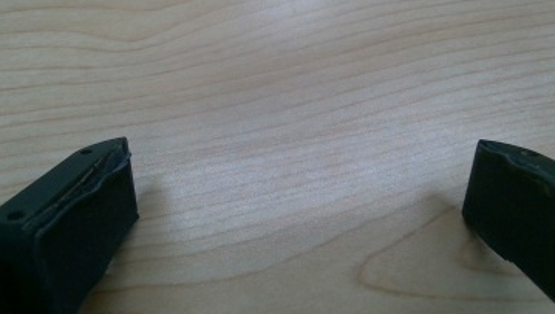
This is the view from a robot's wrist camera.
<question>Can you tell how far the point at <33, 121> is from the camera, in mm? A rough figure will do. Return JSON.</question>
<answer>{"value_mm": 107}</answer>
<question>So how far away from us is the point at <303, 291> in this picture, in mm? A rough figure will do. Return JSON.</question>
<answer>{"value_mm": 90}</answer>
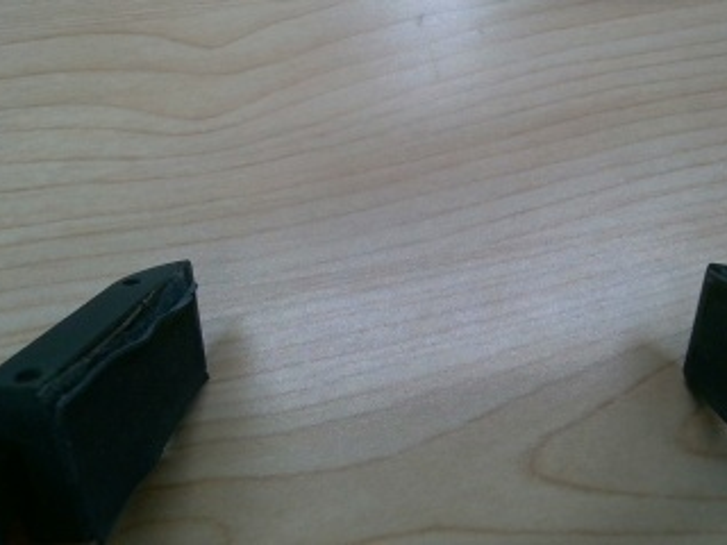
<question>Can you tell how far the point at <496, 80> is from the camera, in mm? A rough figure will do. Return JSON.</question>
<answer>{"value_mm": 126}</answer>
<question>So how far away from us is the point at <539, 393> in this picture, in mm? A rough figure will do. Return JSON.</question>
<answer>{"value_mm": 93}</answer>
